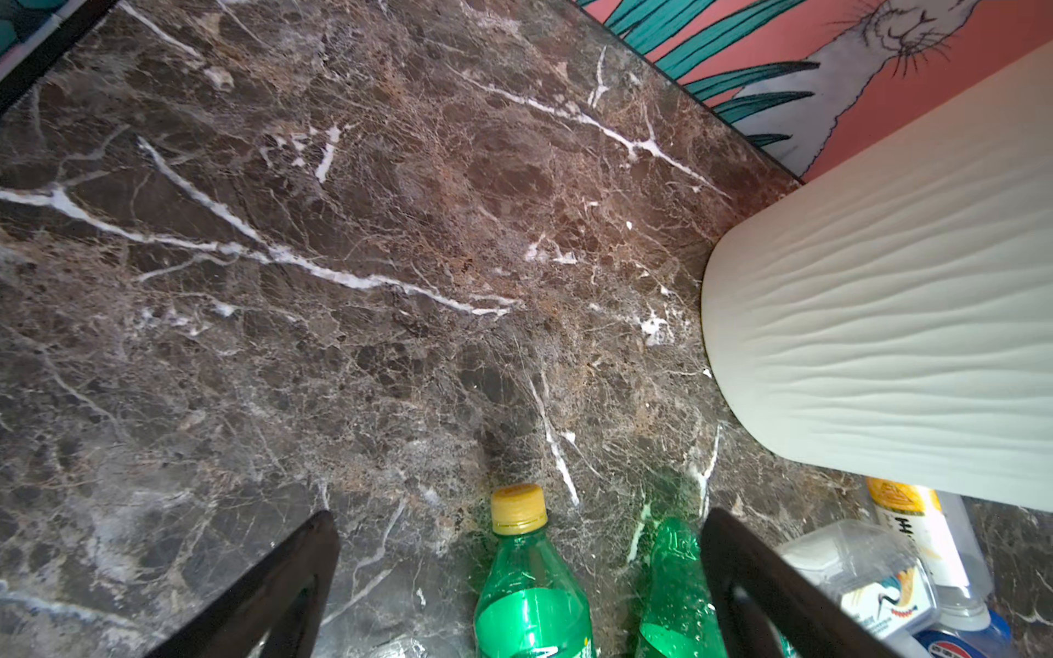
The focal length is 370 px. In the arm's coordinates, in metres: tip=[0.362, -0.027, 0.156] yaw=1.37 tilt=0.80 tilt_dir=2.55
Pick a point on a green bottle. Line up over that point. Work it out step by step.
Green bottle: at (532, 611)
Spot straight below the gripper: (425, 469)
Gap right in the image ≈ 0.048 m
Gap up in the image ≈ -0.059 m
Image right, in the arm's axes = (cos(yaw), sin(yaw)) = (cos(1.37), sin(1.37)) = (0.199, 0.980)
Image up, in the arm's axes = (-sin(yaw), cos(yaw)) = (-0.980, 0.199)
Move = gap right · image right + gap up · image up = 0.048 · (0.199, 0.980) + (-0.059) · (-0.980, 0.199) = (0.067, 0.035) m
Goal = tip + move = (0.362, -0.027) + (0.067, 0.035) = (0.429, 0.008) m
Distance to move = √(0.067² + 0.035²) = 0.076 m
Lined up to begin with (within 0.02 m)? 0.076 ≥ 0.02, so no
